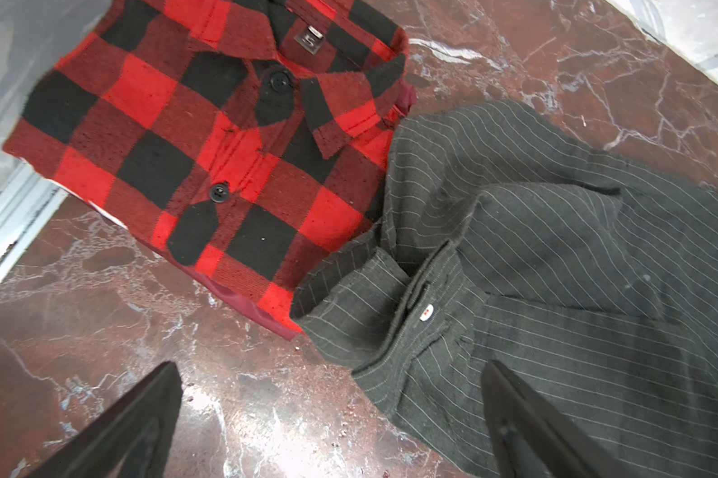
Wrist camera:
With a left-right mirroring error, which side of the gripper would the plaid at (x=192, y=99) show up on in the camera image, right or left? Right.
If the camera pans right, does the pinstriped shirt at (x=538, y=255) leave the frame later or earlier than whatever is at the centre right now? Later.
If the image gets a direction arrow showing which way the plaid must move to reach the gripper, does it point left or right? Right.
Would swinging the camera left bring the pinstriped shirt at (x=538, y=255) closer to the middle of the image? No.
